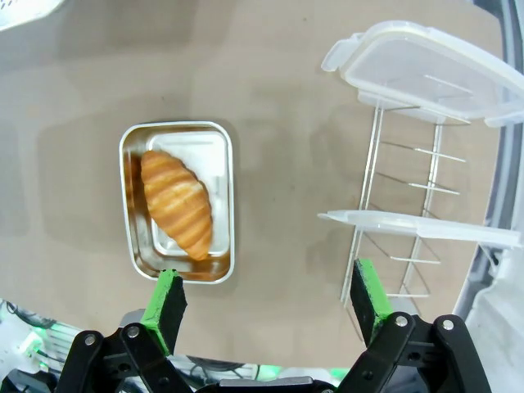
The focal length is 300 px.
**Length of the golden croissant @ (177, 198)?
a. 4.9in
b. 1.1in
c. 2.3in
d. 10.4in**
a.

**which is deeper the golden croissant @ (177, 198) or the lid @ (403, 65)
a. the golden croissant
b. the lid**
a.

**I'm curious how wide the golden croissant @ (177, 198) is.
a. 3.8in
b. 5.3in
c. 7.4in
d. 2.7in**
d.

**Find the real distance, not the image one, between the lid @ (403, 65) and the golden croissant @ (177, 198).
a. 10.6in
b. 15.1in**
a.

